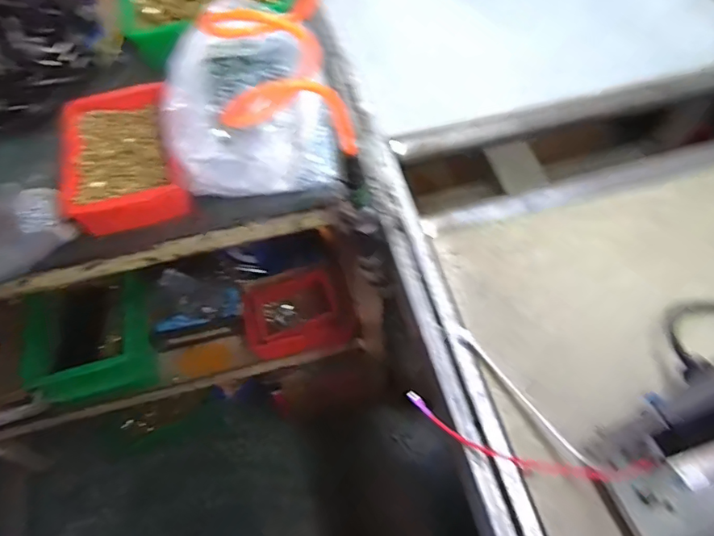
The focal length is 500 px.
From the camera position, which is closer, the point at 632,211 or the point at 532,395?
the point at 532,395

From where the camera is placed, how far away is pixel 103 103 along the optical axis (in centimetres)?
69.3

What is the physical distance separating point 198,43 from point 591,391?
60.1 centimetres

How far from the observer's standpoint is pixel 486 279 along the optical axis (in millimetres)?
581

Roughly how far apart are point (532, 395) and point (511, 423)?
0.035m

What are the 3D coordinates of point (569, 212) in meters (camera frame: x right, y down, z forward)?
(0.254, -0.066, 0.604)

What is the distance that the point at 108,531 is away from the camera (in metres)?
1.155

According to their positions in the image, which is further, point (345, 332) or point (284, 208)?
point (345, 332)

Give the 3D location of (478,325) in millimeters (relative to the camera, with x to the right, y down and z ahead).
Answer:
(135, 64, 557)

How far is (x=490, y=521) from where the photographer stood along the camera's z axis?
45.2 cm

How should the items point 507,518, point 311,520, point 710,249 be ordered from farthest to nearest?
point 311,520
point 710,249
point 507,518

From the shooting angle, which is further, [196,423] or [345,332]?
[196,423]

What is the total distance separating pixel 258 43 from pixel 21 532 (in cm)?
117.0

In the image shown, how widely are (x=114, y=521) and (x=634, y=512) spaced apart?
1149 mm

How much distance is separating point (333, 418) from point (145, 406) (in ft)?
1.590

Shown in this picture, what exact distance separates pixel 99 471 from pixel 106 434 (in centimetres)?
8.4

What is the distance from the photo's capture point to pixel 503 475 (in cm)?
46.9

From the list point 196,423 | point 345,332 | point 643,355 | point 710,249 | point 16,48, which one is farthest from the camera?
point 196,423

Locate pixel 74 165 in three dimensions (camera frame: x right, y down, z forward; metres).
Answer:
(-0.359, -0.131, 0.640)

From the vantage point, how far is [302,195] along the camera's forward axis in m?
0.626

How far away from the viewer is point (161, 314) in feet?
3.313

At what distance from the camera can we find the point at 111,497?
118.8 cm

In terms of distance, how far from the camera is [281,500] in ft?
3.811
